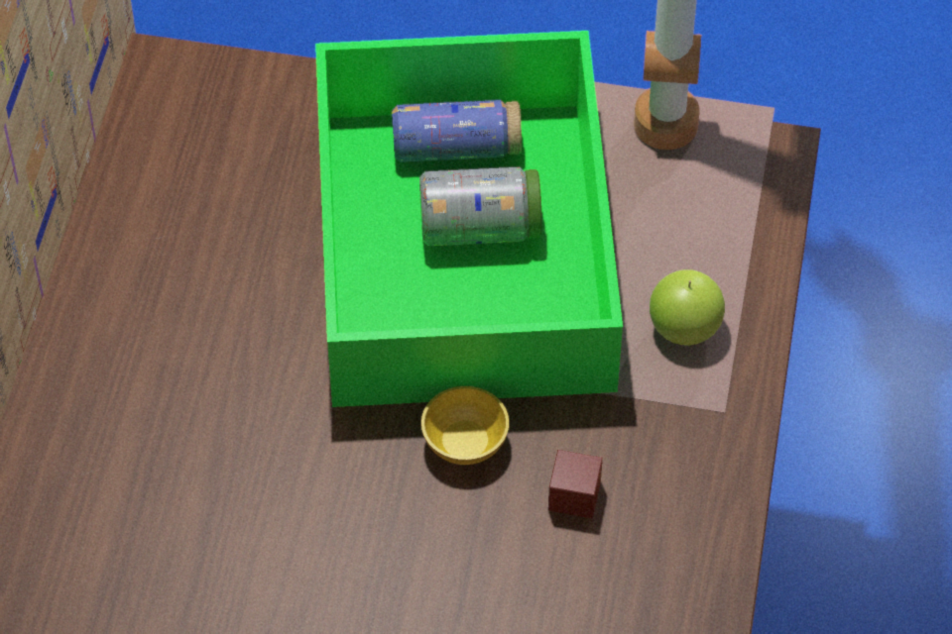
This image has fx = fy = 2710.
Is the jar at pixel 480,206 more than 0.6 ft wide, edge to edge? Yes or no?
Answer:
no
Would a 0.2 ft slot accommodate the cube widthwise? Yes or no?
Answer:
yes
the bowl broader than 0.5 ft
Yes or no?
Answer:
no
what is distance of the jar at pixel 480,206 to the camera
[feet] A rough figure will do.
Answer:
about 10 ft
